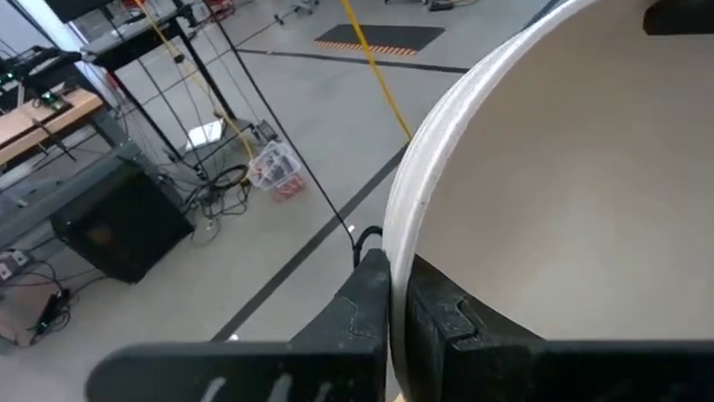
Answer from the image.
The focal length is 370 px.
**Question:** Would you say point x=78, y=331 sits under 0.8 meters away from the camera?
**Answer:** No.

**Question:** Now find how far point x=448, y=369 is from point x=78, y=331. Use metres. A rough figure will do. Reply in plain English.
**Answer:** In the real scene, point x=78, y=331 and point x=448, y=369 are separated by 2.5 meters, point to point.

**Question:** what is distance of point x=326, y=203 to the camera
Use metres. A rough figure will do. Reply in plain English.
**Answer:** The estimated depth of point x=326, y=203 from the camera is 2.0 meters.

**Question:** Please identify which of point x=446, y=48 and point x=448, y=369 is nearest the camera. Reply in plain English.
**Answer:** Of point x=446, y=48 and point x=448, y=369, the one in front from the camera's view is point x=448, y=369.

**Question:** Find the depth of point x=317, y=109. Use metres. A rough figure will do. Reply in plain English.
**Answer:** Along the camera's viewing axis, point x=317, y=109 is 2.9 meters out.

**Question:** In this picture, how far from the camera is point x=253, y=129? Use metres. A rough figure will do. Reply in plain English.
**Answer:** The estimated depth of point x=253, y=129 from the camera is 2.8 meters.

**Question:** Between point x=253, y=129 and point x=326, y=203, how far is it? Use metres. A rough figure will do. Reply in plain English.
**Answer:** The segment joining point x=326, y=203 and point x=253, y=129 has a length of 1.1 meters.

